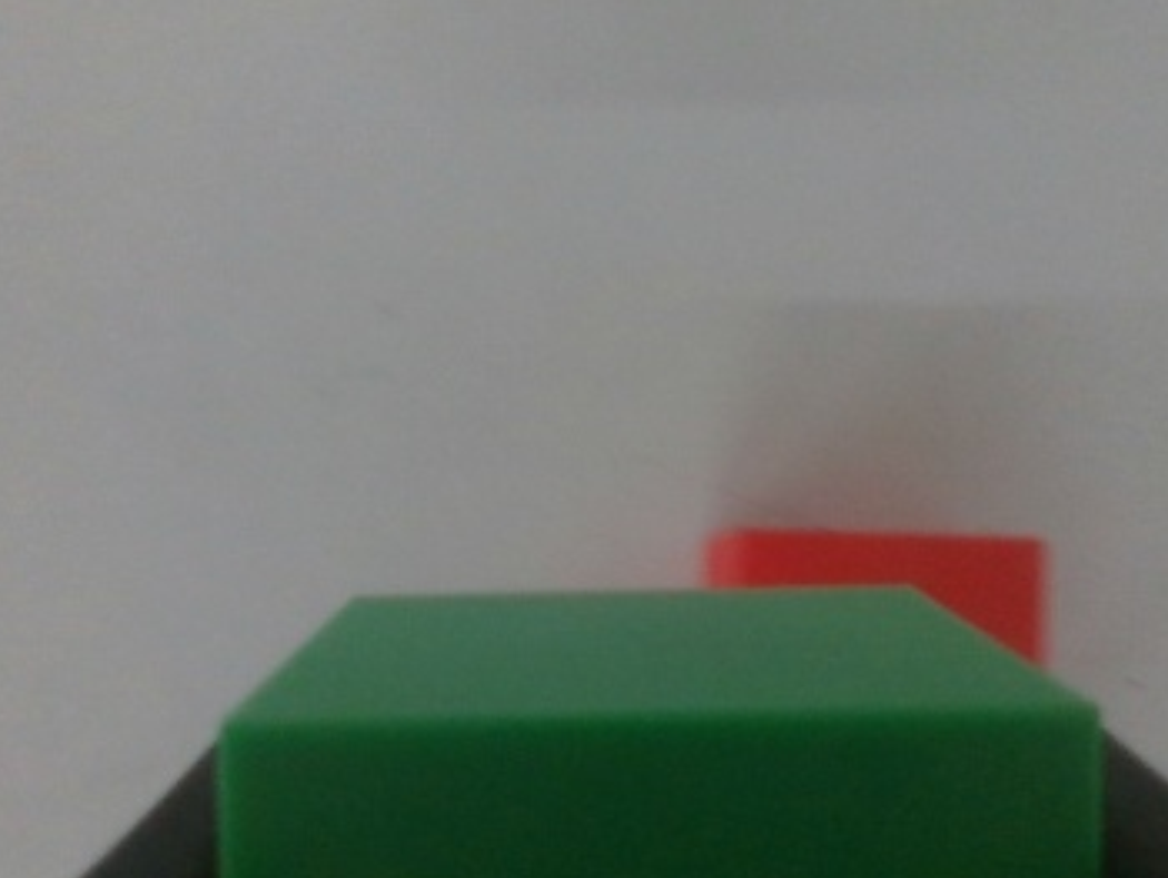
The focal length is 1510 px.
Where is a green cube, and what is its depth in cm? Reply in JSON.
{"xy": [619, 812], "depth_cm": 9.2}
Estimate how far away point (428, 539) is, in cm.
27.6
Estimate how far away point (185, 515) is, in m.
0.274
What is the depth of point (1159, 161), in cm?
29.0
